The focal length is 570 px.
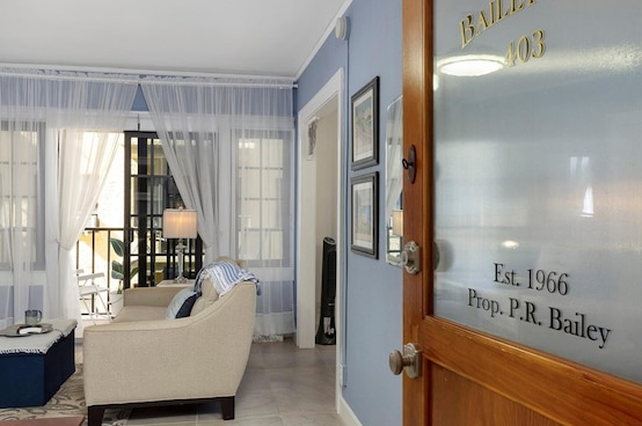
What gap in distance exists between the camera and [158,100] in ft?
18.3

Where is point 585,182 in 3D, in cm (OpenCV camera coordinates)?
(42, -5, 90)

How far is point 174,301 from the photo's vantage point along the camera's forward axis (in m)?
4.16

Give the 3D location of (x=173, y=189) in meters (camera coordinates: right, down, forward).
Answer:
(-1.48, -0.24, 5.76)

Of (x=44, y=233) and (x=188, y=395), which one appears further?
(x=44, y=233)

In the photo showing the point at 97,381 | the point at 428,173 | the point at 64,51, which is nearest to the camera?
the point at 428,173

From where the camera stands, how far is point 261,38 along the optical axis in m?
4.49

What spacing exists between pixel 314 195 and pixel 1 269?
297 centimetres

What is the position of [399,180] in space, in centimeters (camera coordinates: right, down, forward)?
(36, -15, 264)

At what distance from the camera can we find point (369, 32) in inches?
125

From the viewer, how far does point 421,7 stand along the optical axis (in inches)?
52.7

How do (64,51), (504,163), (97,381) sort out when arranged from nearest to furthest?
(504,163) → (97,381) → (64,51)

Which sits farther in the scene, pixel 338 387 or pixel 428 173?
pixel 338 387

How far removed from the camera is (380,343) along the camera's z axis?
2977 mm

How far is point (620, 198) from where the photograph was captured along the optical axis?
0.84 metres

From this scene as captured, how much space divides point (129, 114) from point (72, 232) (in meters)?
1.25

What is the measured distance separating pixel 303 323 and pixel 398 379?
9.48 feet

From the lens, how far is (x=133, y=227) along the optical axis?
18.8ft

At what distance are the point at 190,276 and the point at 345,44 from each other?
3179 millimetres

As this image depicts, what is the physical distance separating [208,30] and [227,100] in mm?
1381

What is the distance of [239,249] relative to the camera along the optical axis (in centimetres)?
569

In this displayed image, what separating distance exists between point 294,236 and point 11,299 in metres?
2.70

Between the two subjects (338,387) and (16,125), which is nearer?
(338,387)
